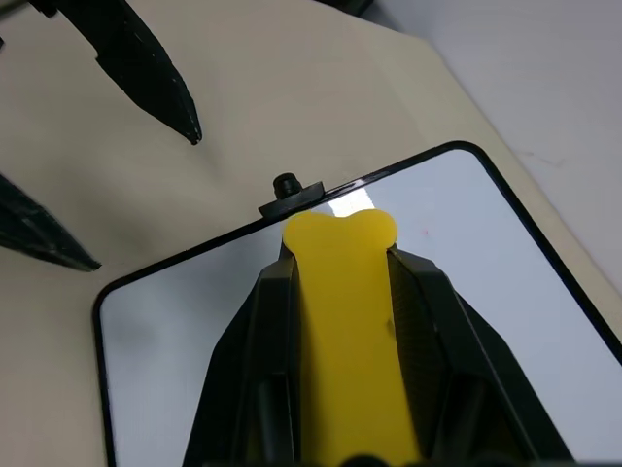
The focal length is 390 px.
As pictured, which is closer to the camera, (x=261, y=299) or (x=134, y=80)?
(x=261, y=299)

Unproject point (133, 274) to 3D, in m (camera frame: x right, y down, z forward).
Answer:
(-0.085, 0.020, 0.187)

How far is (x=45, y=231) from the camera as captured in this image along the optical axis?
0.11 metres

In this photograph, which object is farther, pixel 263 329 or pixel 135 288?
pixel 135 288

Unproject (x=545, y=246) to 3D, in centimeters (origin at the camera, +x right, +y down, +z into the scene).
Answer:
(10.6, 0.6, 16.8)

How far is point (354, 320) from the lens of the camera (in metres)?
0.09

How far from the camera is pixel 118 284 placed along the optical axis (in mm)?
187

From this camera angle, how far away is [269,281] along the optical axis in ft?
0.27

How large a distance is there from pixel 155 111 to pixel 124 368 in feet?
0.38

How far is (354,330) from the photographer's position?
9.0 centimetres

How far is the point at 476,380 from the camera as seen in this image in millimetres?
61

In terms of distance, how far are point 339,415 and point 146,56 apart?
0.14 meters

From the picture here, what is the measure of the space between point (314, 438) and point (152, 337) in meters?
0.12

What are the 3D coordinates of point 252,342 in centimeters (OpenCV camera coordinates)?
(-0.9, 1.9, 6.6)

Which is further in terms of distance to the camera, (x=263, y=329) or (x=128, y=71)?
(x=128, y=71)

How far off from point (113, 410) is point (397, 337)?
14.3 cm

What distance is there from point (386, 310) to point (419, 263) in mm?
14

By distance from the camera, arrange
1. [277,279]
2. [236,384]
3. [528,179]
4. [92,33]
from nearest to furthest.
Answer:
[236,384] < [277,279] < [92,33] < [528,179]

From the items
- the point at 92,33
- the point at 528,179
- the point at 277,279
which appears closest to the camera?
the point at 277,279

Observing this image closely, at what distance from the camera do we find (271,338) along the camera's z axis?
2.61 inches

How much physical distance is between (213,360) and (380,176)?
141mm

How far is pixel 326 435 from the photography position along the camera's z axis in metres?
0.08

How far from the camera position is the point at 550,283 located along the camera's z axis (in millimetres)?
158
